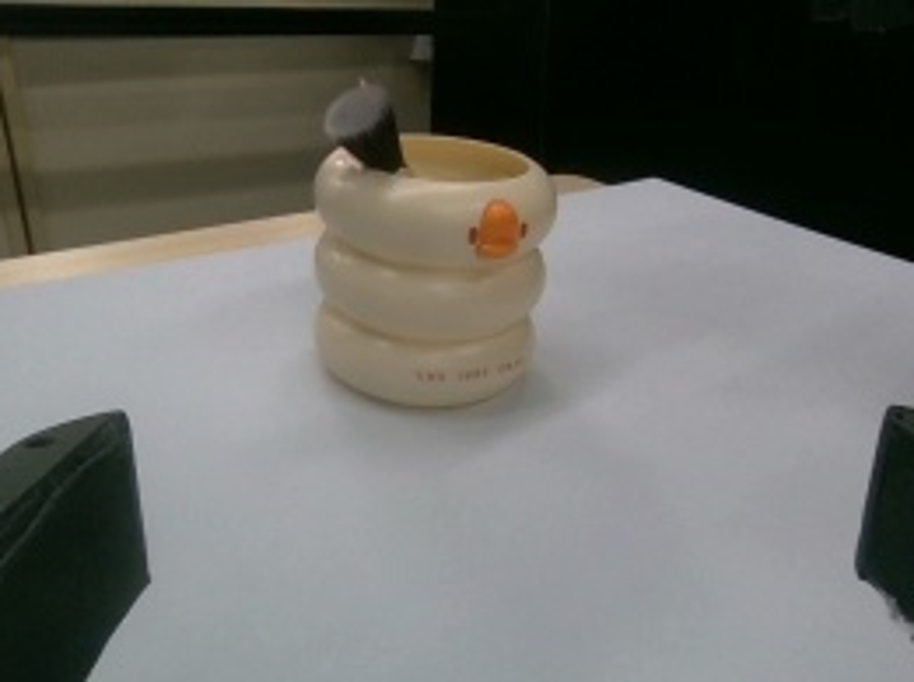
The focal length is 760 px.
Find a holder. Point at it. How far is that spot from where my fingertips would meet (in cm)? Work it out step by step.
Where the fingertips would meet: pixel (489, 439), depth ≈ 11.4 cm
Holder: pixel (432, 271), depth ≈ 29.8 cm
Forward = object depth - fingertip depth = 29.8 - 11.4 = 18.4 cm
Right of the fingertips ≈ -0.7 cm
Down from the fingertips ≈ -5.4 cm
Straight-line distance = sqrt(forward^2 + right^2 + down^2) = sqrt(18.4^2 + (-0.7)^2 + (-5.4)^2) = 19.2 cm
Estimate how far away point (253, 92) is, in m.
1.619
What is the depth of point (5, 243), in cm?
141.6
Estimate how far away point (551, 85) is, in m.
1.507
